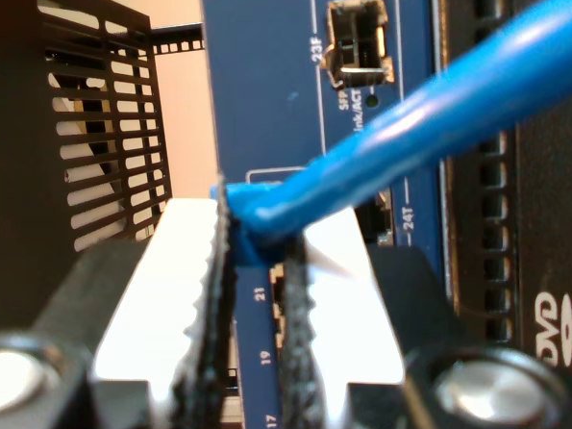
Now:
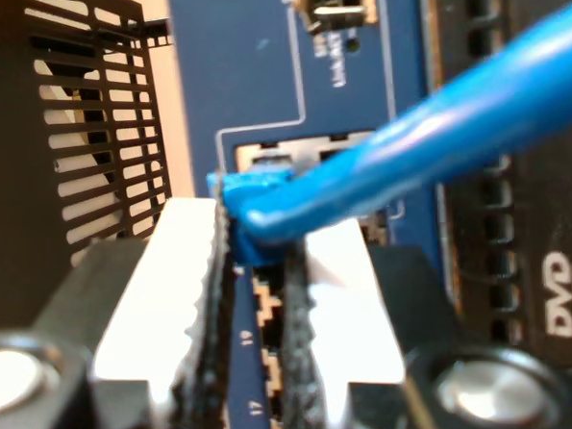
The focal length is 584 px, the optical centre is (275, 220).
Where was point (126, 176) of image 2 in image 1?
[131, 185]
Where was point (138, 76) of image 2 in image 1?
[144, 87]
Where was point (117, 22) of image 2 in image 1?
[125, 33]
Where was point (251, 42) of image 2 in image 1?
[281, 94]
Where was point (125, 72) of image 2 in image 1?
[131, 83]
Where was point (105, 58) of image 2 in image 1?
[113, 69]
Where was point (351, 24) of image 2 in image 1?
[371, 82]
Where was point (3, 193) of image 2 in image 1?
[16, 202]
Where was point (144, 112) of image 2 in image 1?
[148, 122]
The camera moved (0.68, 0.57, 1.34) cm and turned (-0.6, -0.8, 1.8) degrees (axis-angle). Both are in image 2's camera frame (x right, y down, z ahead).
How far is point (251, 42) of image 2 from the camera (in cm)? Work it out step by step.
Match in image 1: (281, 94)
Lens distortion: small
Without the rotation = (281, 94) rotated by (0.6, 0.8, -1.8) degrees = (285, 87)
Disparity in y = 87 − 42 = 45 px
Pixels from centre = 87 − 220 = -133 px
Depth = (focal length × move down − pixels from centre × move ahead) ÷ disparity = (584 × 0.57 − (-133) × 1.34) ÷ 45 = (332.88 − (-178.22)) ÷ 45 = 511.1 ÷ 45 = 11.4 cm
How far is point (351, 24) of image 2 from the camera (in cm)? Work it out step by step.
Match in image 1: (371, 82)
Lens distortion: small
Without the rotation = (371, 82) rotated by (0.6, 0.8, -1.8) degrees = (375, 72)
Disparity in y = 72 − 24 = 48 px
Pixels from centre = 72 − 220 = -148 px
Depth = (focal length × move down − pixels from centre × move ahead) ÷ disparity = (584 × 0.57 − (-148) × 1.34) ÷ 48 = (332.88 − (-198.32)) ÷ 48 = 531.2 ÷ 48 = 11.1 cm
